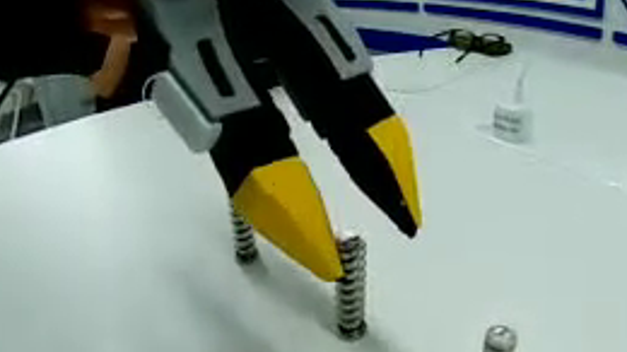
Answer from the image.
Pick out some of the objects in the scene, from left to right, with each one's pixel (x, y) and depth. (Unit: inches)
metal spring: [350, 290]; 9.9 in
black glasses: [466, 42]; 40.7 in

